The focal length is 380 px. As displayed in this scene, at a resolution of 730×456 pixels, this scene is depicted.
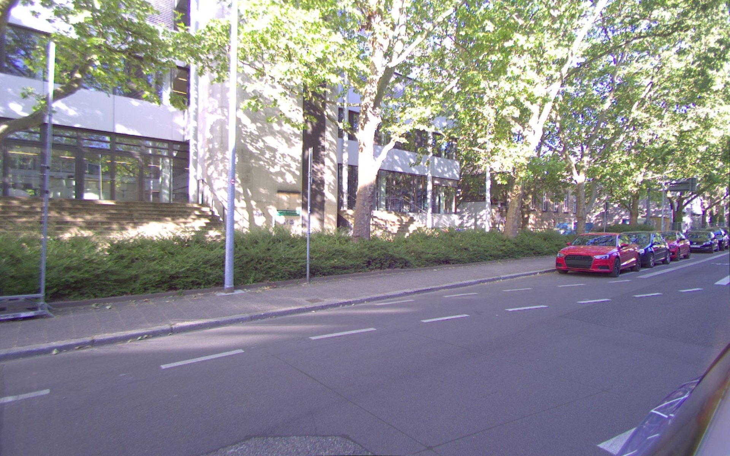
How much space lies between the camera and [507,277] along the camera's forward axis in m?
11.7

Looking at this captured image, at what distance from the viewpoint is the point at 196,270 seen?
8022mm

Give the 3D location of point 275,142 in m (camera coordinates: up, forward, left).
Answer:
(3.65, 17.65, 3.94)

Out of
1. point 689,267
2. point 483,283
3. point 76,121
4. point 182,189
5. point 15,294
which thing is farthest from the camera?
point 182,189

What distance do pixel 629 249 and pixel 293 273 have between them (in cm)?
1132

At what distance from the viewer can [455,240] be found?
1499 centimetres

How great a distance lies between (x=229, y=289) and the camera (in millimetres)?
7947

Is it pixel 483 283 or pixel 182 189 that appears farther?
pixel 182 189

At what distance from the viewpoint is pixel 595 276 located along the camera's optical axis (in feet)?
39.5

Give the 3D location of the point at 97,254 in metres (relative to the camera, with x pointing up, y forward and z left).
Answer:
(-0.56, 7.25, 5.05)

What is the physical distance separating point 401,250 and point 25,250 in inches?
362

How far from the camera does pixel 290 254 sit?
9.61m

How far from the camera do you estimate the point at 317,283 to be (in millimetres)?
9208

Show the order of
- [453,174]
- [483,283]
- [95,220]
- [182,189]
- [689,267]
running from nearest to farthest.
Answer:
[483,283] → [95,220] → [689,267] → [182,189] → [453,174]

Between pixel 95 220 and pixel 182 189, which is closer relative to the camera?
pixel 95 220

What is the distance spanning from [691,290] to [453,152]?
104 feet

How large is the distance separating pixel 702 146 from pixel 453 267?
2719cm

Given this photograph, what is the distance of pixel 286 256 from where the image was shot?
9459mm

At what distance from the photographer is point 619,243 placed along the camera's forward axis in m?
12.6

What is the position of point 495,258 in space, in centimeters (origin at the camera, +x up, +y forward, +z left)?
(-134, 1504, -542)

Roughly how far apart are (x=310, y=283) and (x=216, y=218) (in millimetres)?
7984

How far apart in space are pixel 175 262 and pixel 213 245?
1.31 m

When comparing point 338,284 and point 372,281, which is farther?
point 372,281
